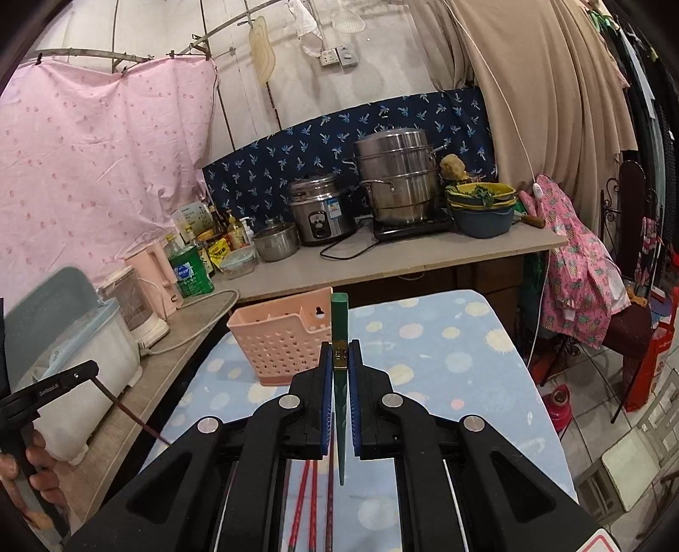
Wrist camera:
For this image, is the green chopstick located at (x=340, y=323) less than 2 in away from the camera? nope
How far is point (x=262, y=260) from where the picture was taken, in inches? 41.9
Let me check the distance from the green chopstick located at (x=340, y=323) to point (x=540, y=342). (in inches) 49.2
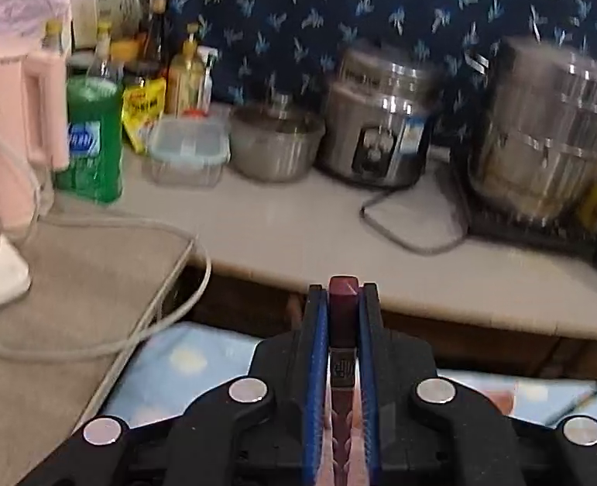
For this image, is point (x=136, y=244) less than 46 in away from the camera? yep
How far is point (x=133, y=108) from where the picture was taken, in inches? 35.5
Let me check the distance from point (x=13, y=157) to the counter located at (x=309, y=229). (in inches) 18.7
